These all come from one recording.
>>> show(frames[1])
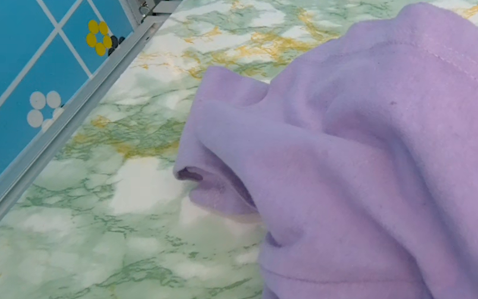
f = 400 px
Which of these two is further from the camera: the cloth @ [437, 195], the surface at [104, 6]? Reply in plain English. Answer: My answer is the surface at [104, 6].
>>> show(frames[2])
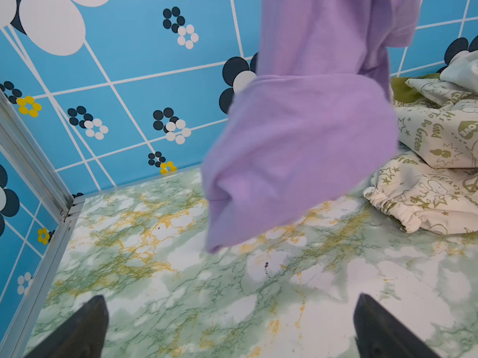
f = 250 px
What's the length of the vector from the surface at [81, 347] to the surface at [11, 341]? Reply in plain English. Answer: 43.4 cm or so.
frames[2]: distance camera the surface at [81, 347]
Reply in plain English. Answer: Estimated at 8.1 cm.
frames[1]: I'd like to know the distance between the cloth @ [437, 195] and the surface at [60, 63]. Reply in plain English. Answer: 38.7 cm
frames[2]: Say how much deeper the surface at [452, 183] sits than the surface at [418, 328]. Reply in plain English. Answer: My estimate is 9.7 cm.
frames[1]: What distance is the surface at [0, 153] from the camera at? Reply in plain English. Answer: I'd estimate 39.1 cm.
